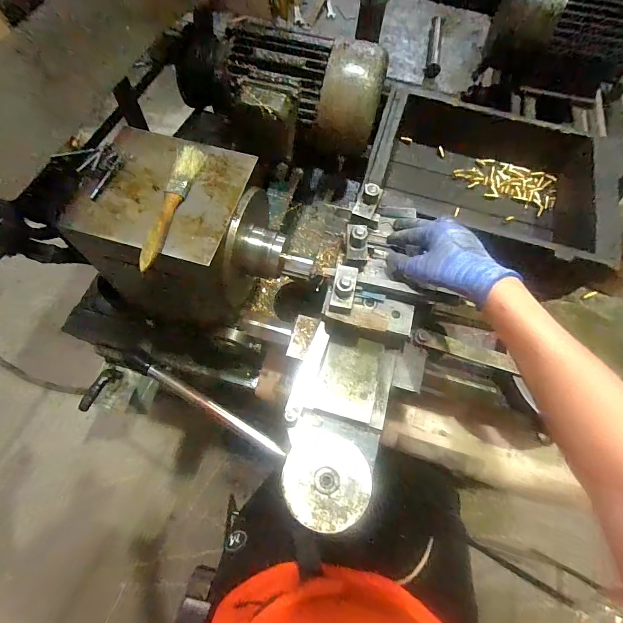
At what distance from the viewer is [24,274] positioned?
131.5 cm

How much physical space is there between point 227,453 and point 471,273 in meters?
1.10

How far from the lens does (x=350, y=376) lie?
0.46 meters

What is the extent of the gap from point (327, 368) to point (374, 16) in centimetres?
74.1

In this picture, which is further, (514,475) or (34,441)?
(34,441)

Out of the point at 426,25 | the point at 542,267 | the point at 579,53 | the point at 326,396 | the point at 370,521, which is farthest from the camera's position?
the point at 426,25

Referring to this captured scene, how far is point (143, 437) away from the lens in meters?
1.19

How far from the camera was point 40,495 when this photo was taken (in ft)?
3.85

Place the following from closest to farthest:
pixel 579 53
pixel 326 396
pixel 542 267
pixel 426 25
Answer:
pixel 326 396, pixel 542 267, pixel 579 53, pixel 426 25

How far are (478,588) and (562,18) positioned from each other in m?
1.40

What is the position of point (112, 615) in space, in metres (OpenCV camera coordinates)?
(-0.576, 0.876, 1.030)

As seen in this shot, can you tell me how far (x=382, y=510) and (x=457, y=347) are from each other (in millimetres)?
275

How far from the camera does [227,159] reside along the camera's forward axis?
408mm

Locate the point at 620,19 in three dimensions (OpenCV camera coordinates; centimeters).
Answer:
(55.5, -52.7, 66.6)

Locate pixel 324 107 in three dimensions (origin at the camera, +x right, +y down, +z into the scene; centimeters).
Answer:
(1.9, -32.6, 57.4)

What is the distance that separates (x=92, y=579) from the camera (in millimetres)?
1078

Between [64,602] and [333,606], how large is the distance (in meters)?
1.15

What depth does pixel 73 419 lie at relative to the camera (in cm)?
126.6

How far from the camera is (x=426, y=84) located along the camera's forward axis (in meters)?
0.75

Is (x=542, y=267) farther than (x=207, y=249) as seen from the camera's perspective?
Yes

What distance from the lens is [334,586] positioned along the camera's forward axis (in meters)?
0.44

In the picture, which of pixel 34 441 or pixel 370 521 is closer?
pixel 370 521

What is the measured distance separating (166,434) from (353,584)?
94.7 centimetres
